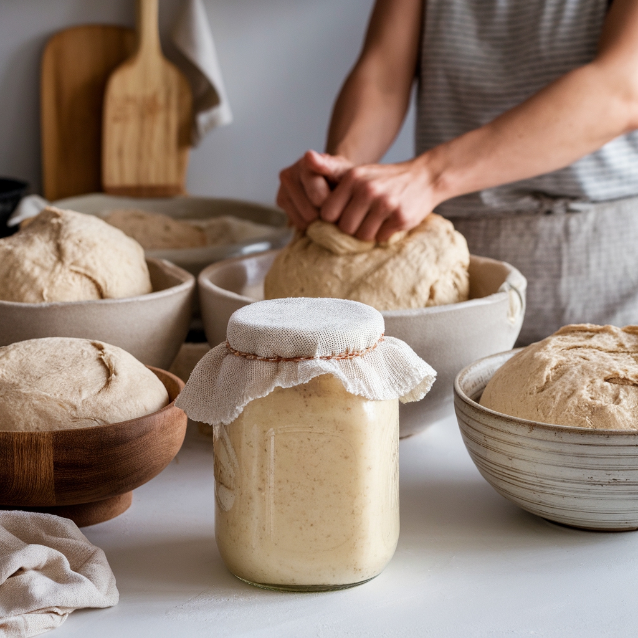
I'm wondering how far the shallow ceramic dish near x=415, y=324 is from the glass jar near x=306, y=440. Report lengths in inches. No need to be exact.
Close to 8 in.
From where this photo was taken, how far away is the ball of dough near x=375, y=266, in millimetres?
That's 981 mm.
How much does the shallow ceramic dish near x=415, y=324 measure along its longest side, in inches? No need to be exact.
About 10 in, I think.
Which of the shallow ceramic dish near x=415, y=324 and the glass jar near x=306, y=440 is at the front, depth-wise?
The glass jar is closer to the camera.
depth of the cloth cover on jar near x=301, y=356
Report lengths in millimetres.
Roughly 703 mm.
